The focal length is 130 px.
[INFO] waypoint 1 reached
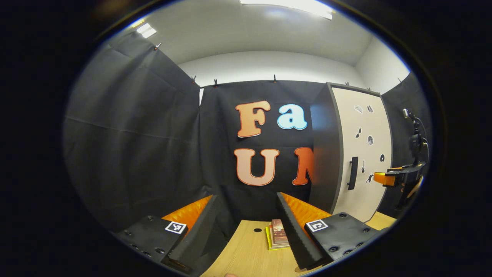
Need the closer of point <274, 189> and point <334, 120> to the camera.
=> point <334, 120>
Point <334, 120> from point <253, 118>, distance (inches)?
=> 26 in
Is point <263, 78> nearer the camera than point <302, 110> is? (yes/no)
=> no
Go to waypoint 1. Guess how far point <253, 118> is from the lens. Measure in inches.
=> 39 in
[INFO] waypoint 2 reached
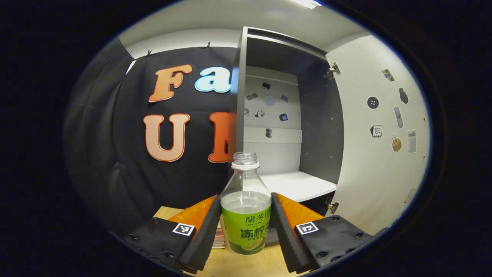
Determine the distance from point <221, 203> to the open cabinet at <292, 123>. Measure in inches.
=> 22 in
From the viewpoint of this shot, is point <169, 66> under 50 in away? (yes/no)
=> yes
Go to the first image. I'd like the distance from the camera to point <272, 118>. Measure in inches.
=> 38 in
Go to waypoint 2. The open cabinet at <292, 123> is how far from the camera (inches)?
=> 23 in
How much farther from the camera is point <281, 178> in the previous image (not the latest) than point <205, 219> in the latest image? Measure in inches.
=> 30 in
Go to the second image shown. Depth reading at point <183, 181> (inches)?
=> 26 in
